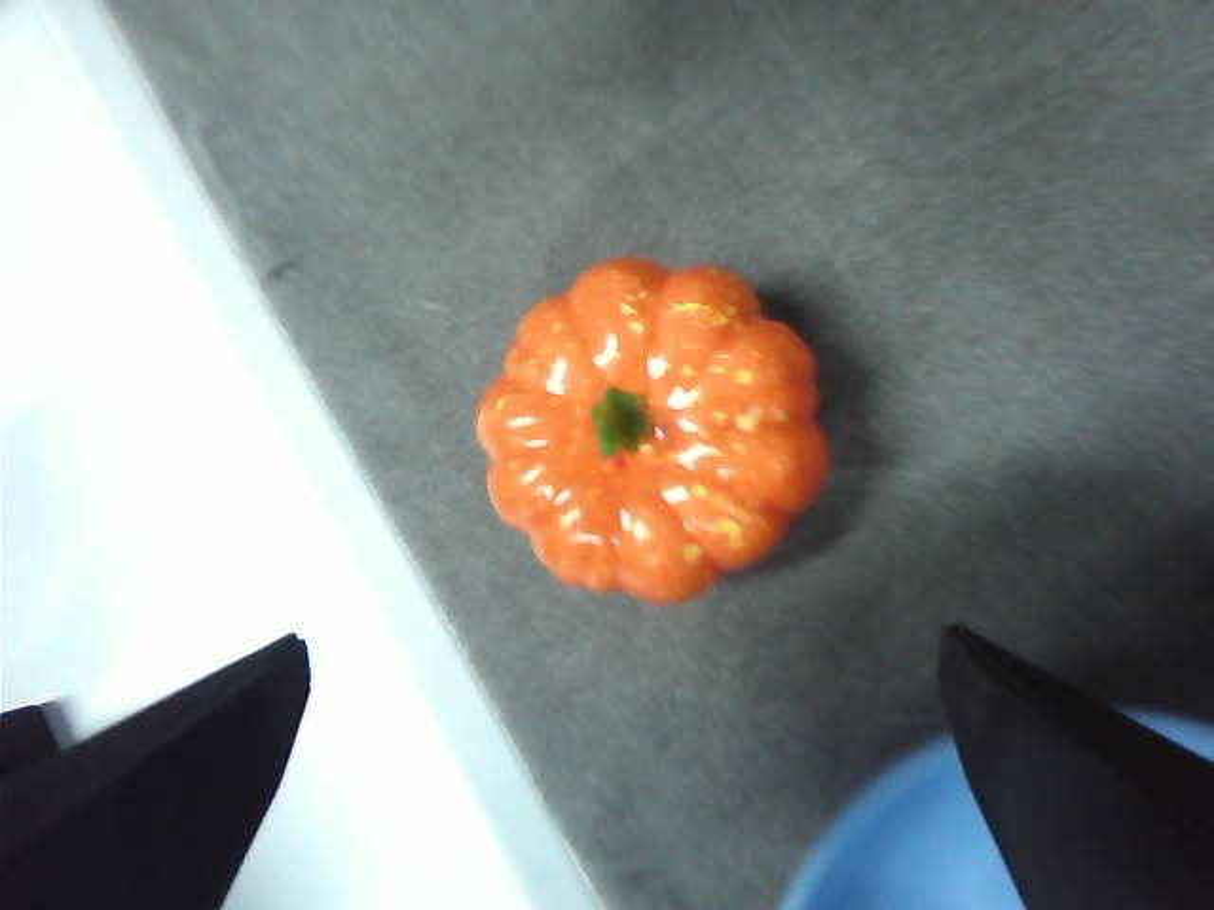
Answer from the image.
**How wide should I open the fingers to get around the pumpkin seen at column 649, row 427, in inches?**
I'd say 3.1 inches.

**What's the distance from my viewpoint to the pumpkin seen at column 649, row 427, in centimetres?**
That's 18.9 centimetres.

